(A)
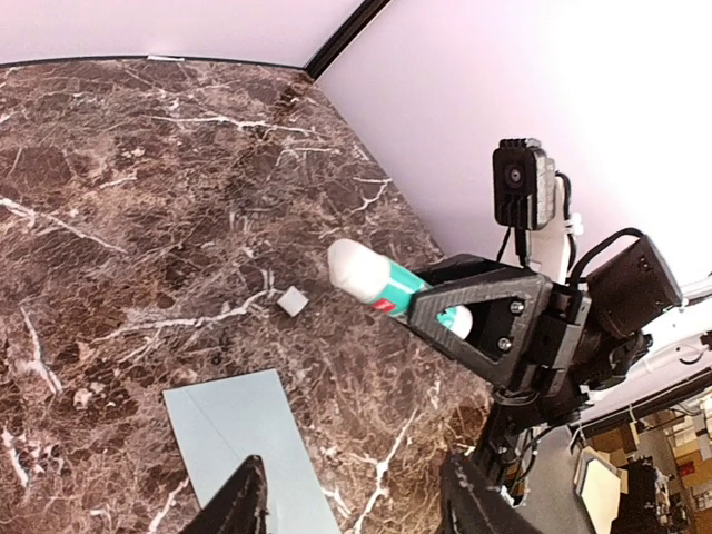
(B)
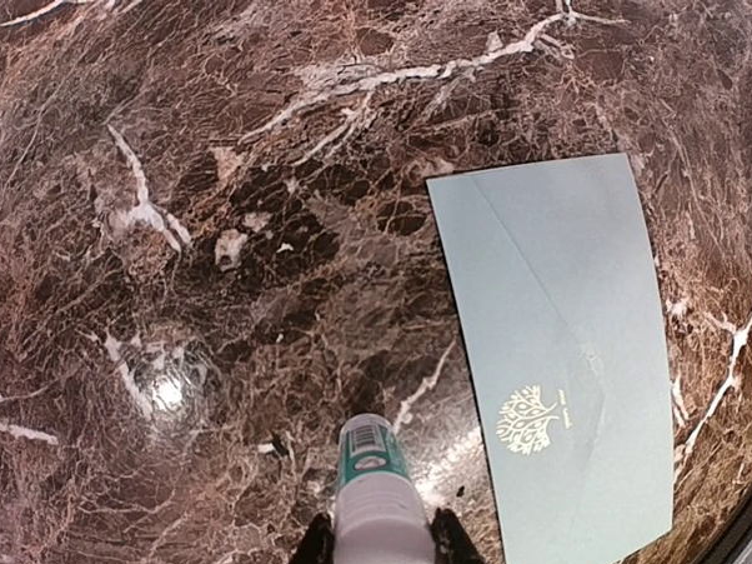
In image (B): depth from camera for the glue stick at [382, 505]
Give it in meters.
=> In camera coordinates, the glue stick at [382, 505] has a depth of 0.087m.
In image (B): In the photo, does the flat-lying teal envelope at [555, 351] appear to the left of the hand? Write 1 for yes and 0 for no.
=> 0
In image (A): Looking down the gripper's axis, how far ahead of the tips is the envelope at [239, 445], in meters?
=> The along-axis distance from the fingertips to the envelope at [239, 445] works out to 0.135m.
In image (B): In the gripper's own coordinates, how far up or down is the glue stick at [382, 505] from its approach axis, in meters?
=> For the arm to point straight at the glue stick at [382, 505], its up/down shift in the gripper's own frame is 0.010m up.
